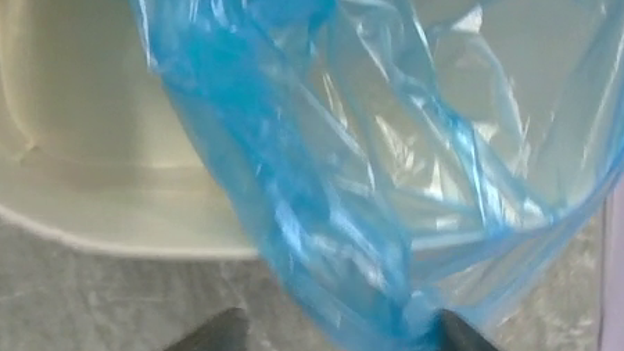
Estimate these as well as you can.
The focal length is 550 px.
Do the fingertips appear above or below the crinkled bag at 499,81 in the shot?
below

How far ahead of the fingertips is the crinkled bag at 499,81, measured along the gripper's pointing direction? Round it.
4 in

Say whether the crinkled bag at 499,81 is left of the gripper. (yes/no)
no

